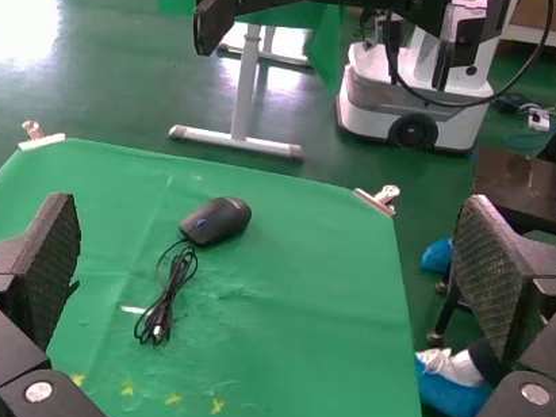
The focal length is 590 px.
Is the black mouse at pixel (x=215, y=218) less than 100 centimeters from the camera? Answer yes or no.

yes

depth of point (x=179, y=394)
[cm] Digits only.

58.0

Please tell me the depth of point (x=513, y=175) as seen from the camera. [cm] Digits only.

144.8

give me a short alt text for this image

A wired black computer mouse with its cable bundled up sits on a green cloth-covered table between two dark gripper fingers.

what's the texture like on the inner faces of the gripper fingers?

They have a fine, bumpy, grid-like texture.

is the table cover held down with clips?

Yes, at the far corners.

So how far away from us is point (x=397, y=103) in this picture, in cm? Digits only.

226.3

